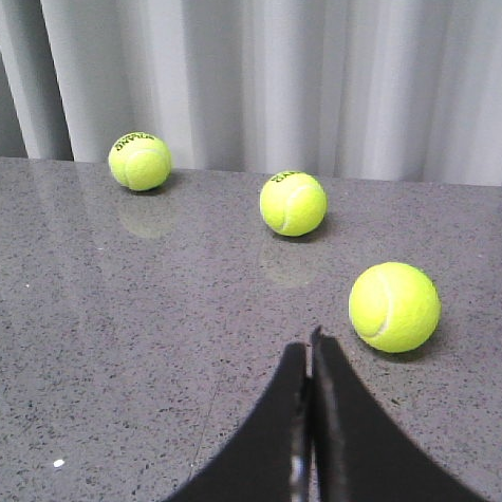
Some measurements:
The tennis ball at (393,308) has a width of 6.7 cm.
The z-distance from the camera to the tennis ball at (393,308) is 36.5 cm.
